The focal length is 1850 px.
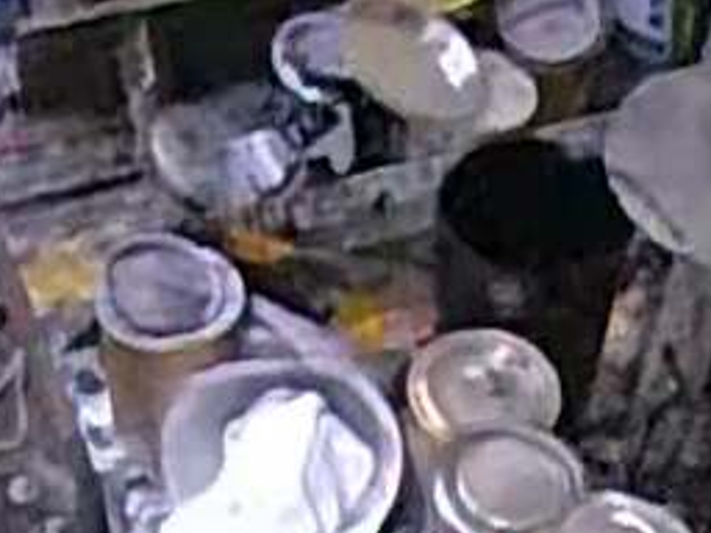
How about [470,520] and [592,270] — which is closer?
[470,520]

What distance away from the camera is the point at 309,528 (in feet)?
3.072

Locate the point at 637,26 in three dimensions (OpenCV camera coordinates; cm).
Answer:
(17.7, -15.0, 117.8)

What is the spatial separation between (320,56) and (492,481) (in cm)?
34.0

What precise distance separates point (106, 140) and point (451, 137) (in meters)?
0.236

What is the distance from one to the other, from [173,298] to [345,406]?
0.110 m

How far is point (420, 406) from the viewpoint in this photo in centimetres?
94.0

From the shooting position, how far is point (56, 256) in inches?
42.85

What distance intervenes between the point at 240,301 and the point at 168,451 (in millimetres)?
89

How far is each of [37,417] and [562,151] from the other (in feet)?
2.863

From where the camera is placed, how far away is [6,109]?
123.0cm

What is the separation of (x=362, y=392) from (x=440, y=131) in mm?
187

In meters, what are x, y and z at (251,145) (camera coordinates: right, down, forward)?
(-0.063, -0.072, 1.122)

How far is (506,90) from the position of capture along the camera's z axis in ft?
3.591

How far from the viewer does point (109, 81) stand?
3.900 feet

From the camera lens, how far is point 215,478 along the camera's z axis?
961 millimetres

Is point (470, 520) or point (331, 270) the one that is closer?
point (470, 520)

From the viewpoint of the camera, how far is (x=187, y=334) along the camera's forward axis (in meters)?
0.976

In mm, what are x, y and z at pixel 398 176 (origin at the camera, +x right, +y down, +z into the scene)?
(24, -51, 1053)

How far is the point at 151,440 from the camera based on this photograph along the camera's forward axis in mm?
1013
